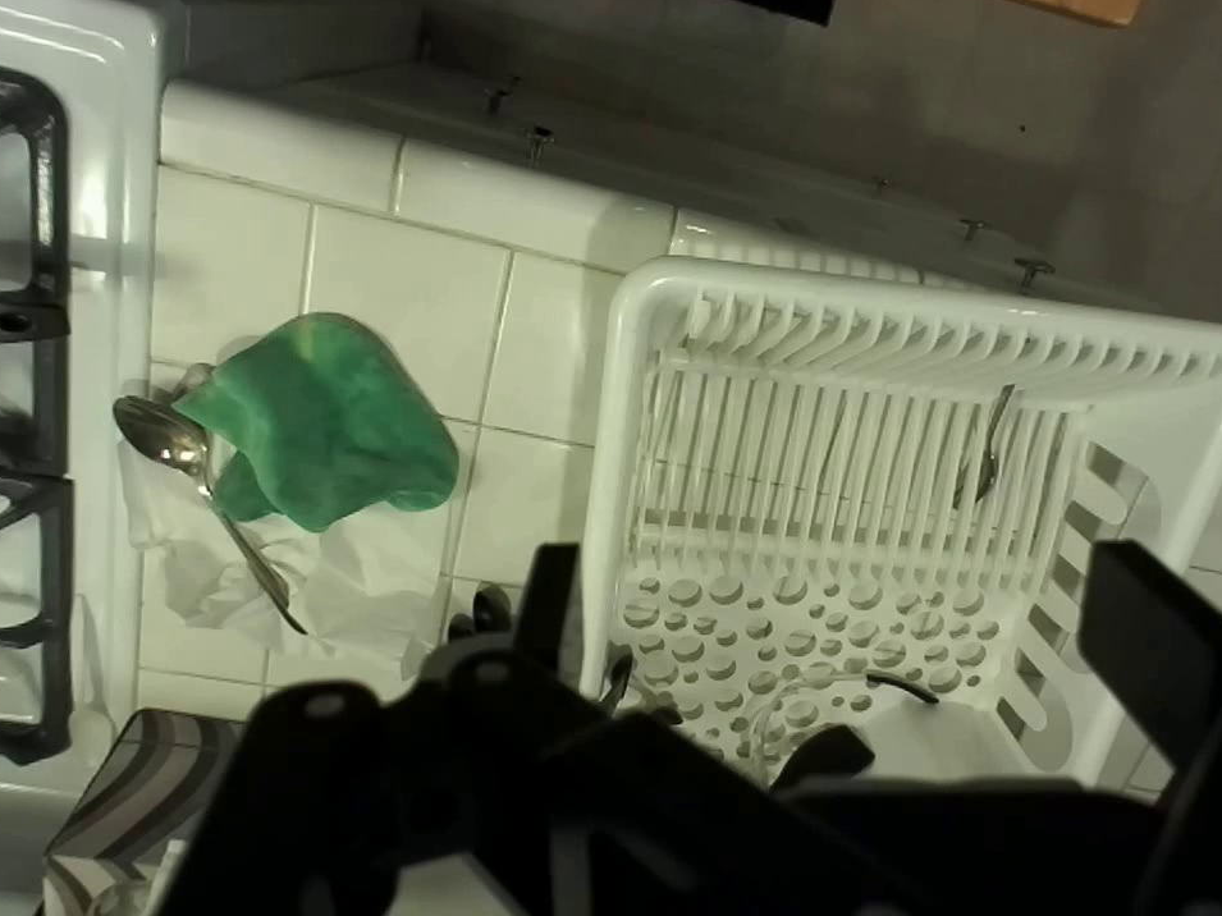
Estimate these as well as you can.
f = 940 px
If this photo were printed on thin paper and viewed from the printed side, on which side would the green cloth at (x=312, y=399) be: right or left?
left
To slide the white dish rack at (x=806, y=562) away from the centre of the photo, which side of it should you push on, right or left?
left
